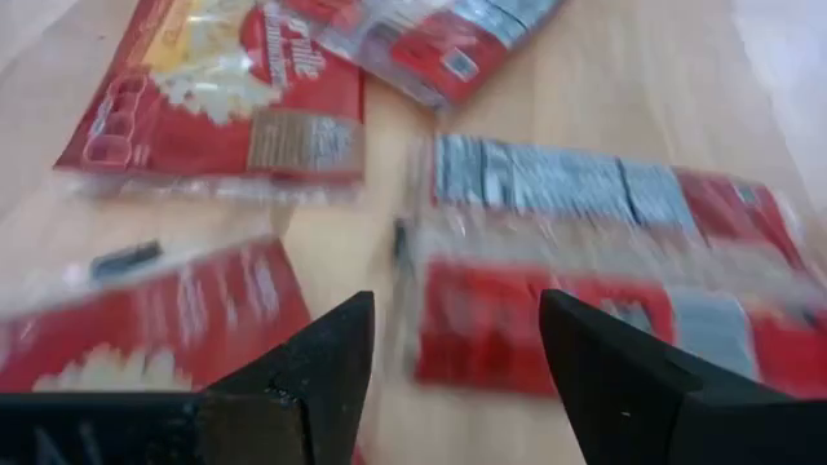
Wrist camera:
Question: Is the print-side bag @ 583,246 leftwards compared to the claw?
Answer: No.

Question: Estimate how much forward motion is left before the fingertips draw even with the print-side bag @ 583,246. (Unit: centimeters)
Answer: 4.5

